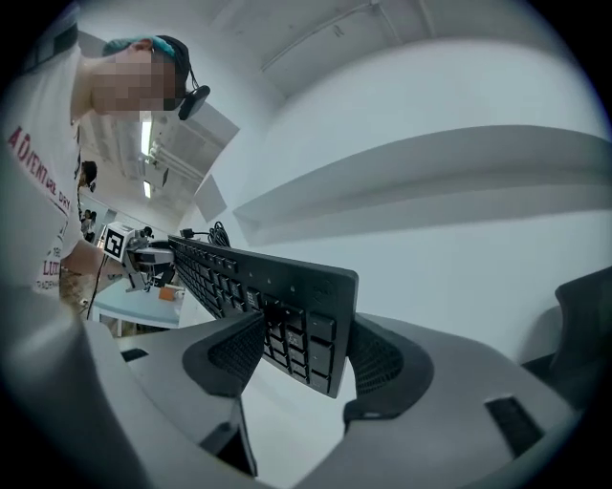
Prompt: Pick the nearer of the keyboard located at [238, 277] and the surface at [284, 285].
Response: The surface at [284, 285].

Prompt: Checking: how far is the surface at [249, 162] from my camera right now?
Response: Around 0.810 m.

Prompt: What's the distance from my viewpoint to the surface at [288, 293]?
Response: Around 0.080 m.

Prompt: Need depth of the surface at [256, 156] from the camera.
Response: Around 0.829 m.

Prompt: Tell me how far into the scene the surface at [423, 141] sits, measured from the camera.
Response: Around 0.239 m.

Prompt: Judge whether the surface at [291, 138] lies more than 0.3 m away from the camera. Yes or no?
Response: Yes.

Prompt: the depth at the surface at [295, 288]?
Response: Around 0.077 m.

Prompt: Give me the direct distance from the keyboard located at [238, 277] to the surface at [295, 288].
Response: Around 0.052 m.

